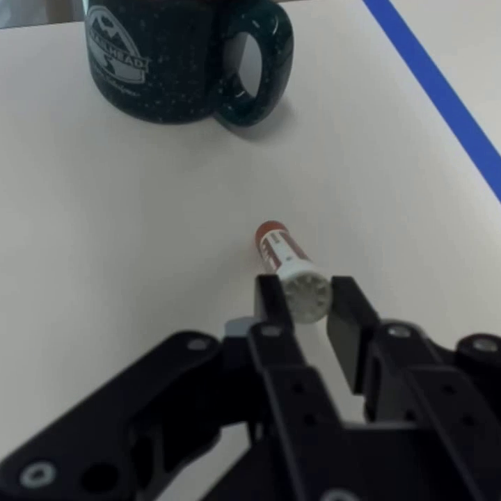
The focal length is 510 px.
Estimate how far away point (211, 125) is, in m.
0.318
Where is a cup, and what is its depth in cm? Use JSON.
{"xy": [165, 44], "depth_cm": 25.1}
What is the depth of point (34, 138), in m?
0.294
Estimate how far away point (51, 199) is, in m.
0.276
